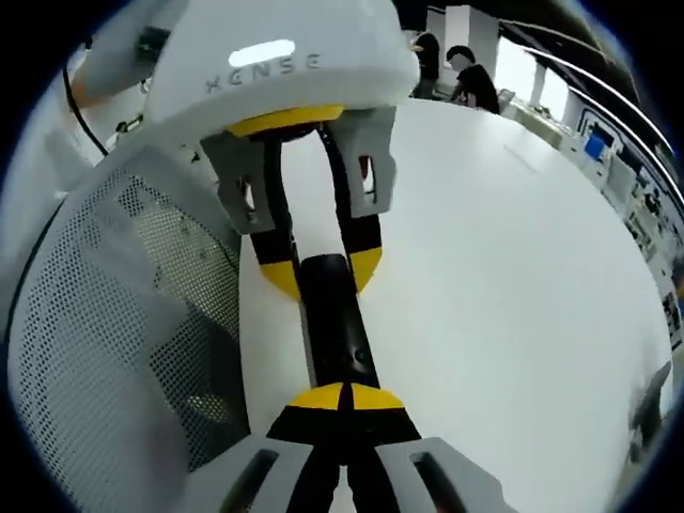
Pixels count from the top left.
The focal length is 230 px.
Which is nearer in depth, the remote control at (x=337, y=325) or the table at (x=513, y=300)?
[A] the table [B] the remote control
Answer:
B
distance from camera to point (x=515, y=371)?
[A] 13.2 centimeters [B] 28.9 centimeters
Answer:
A
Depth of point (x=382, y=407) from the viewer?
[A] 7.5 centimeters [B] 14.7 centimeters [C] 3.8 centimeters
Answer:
A
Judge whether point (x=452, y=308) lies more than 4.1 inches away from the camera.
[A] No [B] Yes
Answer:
B
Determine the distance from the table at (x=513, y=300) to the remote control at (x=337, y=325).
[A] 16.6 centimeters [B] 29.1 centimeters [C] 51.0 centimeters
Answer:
A
